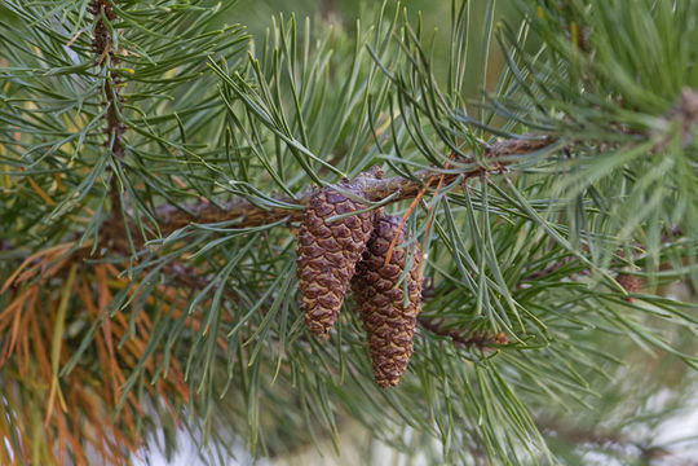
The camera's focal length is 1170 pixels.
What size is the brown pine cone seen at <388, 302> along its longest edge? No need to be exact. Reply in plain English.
Measured along its longest side, the brown pine cone seen at <388, 302> is about 5 cm.

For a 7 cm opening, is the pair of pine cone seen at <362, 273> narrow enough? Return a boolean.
true

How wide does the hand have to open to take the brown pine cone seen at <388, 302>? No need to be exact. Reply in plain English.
The width across the brown pine cone seen at <388, 302> works out to 2 cm.

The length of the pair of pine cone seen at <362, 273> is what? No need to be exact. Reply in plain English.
The span of the pair of pine cone seen at <362, 273> along its longest direction is 6 cm.

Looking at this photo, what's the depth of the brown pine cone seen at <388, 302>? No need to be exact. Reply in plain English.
Looking through the camera, the brown pine cone seen at <388, 302> is about 34 cm away.

